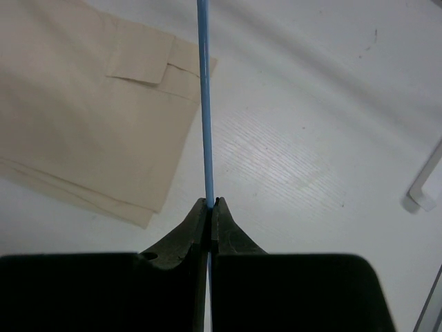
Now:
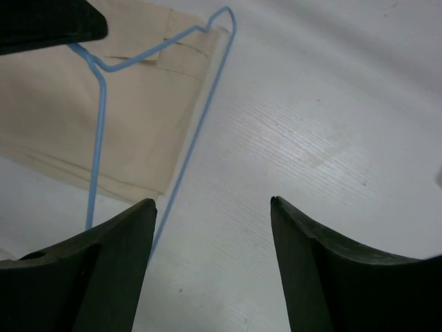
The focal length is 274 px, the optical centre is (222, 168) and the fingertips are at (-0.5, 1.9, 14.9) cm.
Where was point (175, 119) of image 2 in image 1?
[172, 140]
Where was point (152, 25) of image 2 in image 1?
[155, 50]
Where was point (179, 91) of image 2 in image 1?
[178, 114]
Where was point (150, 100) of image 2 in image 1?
[149, 121]
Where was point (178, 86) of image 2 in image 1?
[177, 108]
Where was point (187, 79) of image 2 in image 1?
[186, 103]
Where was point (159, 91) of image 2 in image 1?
[159, 113]
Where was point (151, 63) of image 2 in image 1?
[152, 85]
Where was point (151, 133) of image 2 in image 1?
[149, 153]
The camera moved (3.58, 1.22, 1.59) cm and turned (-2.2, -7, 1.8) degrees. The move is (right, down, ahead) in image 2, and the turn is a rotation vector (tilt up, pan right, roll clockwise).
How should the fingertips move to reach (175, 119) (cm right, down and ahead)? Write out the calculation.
Same point in image 1: (172, 140)
Lens distortion: small
Corrected for the turn = (172, 140) rotated by (2.2, 7, -1.8) degrees = (205, 131)
Parallax in x = 205 − 175 = 30 px
Pixels from centre = 205 − 222 = -17 px
Depth = (focal length × move right − pixels from centre × move ahead) / parallax = (274 × 3.58 − (-17) × 1.59) / 30 = (980.92 − (-27.03)) / 30 = 1007.95 / 30 = 33.6 cm
Right of the camera = (x − centre x) × depth / focal length = (175 − 222) × 33.6 / 274 = -5.8 cm
Down from the camera = (y − centre y) × depth / focal length = (119 − 168) × 33.6 / 274 = -6.0 cm
Offset = (right, down, depth) − fingertips = (-5.8, -6.0, 33.6) − (-0.5, 1.9, 14.9) = (-5.3, -7.9, 18.7) cm
Between the fingers? no
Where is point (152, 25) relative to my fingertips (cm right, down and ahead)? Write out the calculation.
Same point in image 1: (155, 50)
Lens distortion: small
Corrected for the turn = (155, 50) rotated by (2.2, 7, -1.8) degrees = (185, 42)
Parallax in x = 185 − 152 = 33 px
Pixels from centre = 185 − 222 = -37 px
Depth = (focal length × move right − pixels from centre × move ahead) / parallax = (274 × 3.58 − (-37) × 1.59) / 33 = (980.92 − (-58.83)) / 33 = 1039.75 / 33 = 31.5 cm
Right of the camera ≈ -8.2 cm
Down from the camera ≈ -16.5 cm
Offset = (right, down, depth) − fingertips = (-8.2, -16.5, 31.5) − (-0.5, 1.9, 14.9) = (-7.7, -18.4, 16.6) cm
Between the fingers? no
